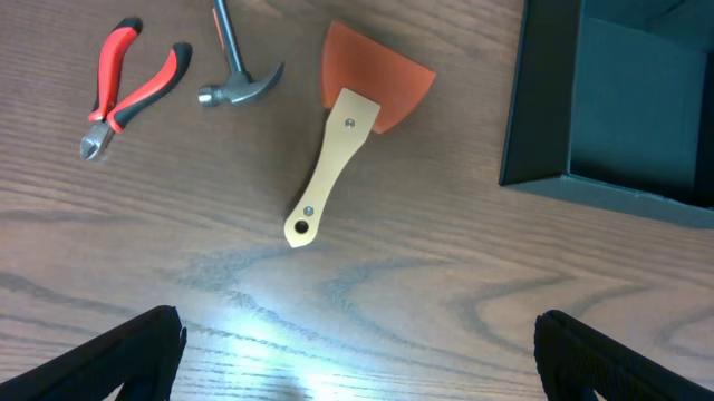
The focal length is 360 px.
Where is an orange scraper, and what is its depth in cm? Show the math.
Location: (375, 82)
Edges: (285, 235), (384, 47)
Apparent size = √((384 − 285)² + (235 − 47)²) = 212 px
Actual size ≈ 17.3 cm
Depth = focal length × actual size ÷ apparent size = 360 × 17.3 ÷ 212 = 29.4 cm
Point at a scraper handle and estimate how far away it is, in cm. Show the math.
Location: (355, 110)
Edges: (291, 245), (362, 97)
Apparent size = √((362 − 291)² + (245 − 97)²) = 164 px
Actual size ≈ 12.6 cm
Depth = focal length × actual size ÷ apparent size = 360 × 12.6 ÷ 164 = 27.7 cm
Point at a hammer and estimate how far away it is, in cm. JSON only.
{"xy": [241, 88], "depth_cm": 27.5}
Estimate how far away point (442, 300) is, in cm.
29.9
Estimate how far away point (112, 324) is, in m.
0.261
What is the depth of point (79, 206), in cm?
26.2
